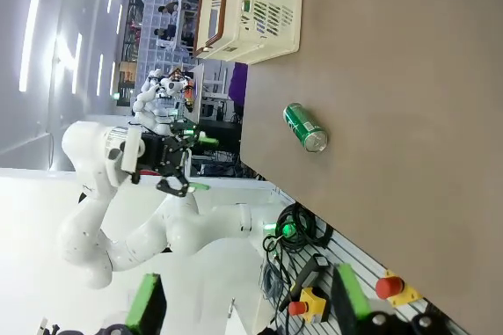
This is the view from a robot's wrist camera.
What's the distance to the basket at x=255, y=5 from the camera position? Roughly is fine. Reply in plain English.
Seen from the camera, the basket at x=255, y=5 lies at a depth of 68 cm.

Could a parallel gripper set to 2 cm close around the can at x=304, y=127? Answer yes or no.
no

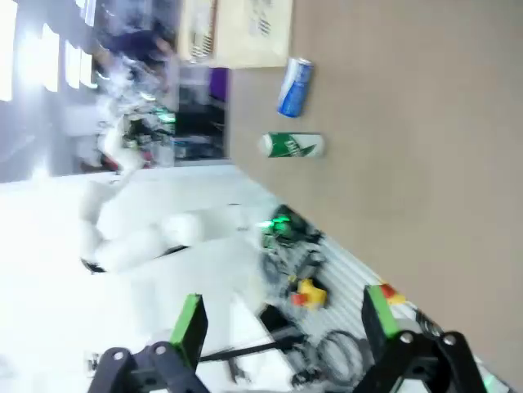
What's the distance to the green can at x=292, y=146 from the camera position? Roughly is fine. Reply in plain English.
Seen from the camera, the green can at x=292, y=146 lies at a depth of 58 cm.

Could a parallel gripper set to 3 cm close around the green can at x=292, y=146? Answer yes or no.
no

